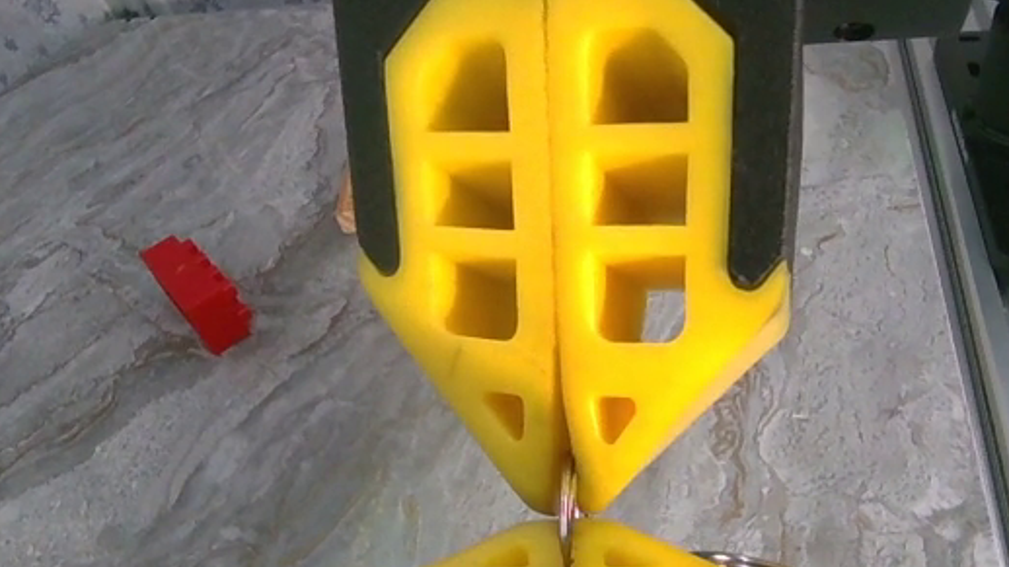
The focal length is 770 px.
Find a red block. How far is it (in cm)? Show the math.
Position in the image: (203, 295)
Edges: (178, 306), (220, 275)
Size in pixels = √((220 - 178)² + (306 - 275)²) = 52 px
Actual size ≈ 2.3 cm
Depth = focal length × actual size / size in pixels = 770 × 2.3 / 52 = 34.1 cm
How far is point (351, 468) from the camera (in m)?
0.301
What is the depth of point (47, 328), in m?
0.397
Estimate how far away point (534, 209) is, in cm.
8.6
